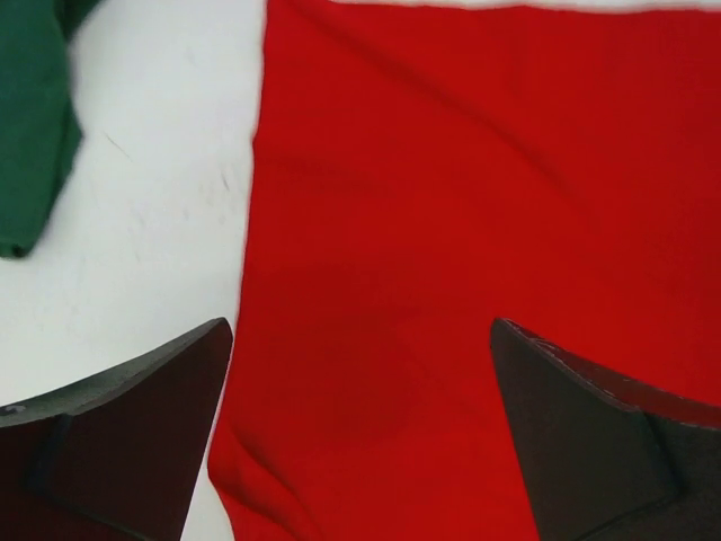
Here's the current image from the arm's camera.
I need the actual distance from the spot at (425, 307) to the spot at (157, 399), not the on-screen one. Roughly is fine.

22 centimeters

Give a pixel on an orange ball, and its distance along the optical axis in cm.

orange ball not found

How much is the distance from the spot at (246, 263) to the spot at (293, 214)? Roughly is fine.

5 centimeters

